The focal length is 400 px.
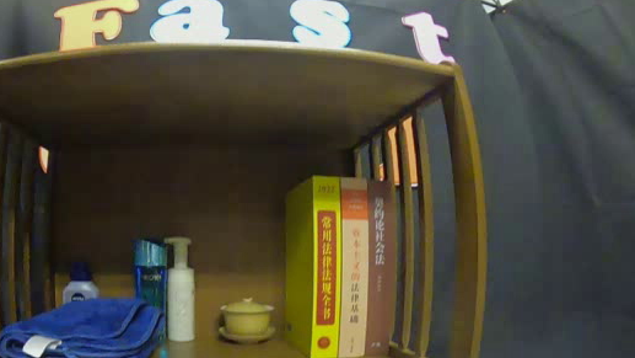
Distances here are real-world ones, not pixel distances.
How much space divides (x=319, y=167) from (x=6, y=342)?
2.066ft

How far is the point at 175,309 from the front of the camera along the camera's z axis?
0.585m

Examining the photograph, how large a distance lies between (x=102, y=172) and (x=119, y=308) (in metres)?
0.344

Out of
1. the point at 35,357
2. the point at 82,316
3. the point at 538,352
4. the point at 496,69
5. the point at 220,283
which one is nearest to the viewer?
the point at 35,357

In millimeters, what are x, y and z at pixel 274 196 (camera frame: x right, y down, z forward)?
(-79, 36, 744)

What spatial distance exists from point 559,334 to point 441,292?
1.750ft

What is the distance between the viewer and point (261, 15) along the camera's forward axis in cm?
109.5

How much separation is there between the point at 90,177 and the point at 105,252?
0.556 ft

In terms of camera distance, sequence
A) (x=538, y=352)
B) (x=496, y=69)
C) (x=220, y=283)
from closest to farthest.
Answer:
(x=220, y=283)
(x=538, y=352)
(x=496, y=69)

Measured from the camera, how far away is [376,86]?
51.8cm

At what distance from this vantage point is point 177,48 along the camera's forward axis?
0.395m

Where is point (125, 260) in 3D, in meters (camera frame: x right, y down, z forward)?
(-0.337, 0.157, 0.639)

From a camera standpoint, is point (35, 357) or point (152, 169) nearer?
point (35, 357)

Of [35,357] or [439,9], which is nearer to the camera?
[35,357]

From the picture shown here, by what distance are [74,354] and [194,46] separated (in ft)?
1.351

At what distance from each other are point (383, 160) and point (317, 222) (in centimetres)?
17.4

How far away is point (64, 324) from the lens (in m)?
0.388

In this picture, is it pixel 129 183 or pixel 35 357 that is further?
pixel 129 183

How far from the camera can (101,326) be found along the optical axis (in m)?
0.401

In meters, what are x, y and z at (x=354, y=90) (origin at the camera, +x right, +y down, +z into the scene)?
(0.053, -0.137, 0.531)

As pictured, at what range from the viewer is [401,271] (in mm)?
571

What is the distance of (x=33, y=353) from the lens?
0.323 m

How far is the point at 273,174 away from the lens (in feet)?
2.486
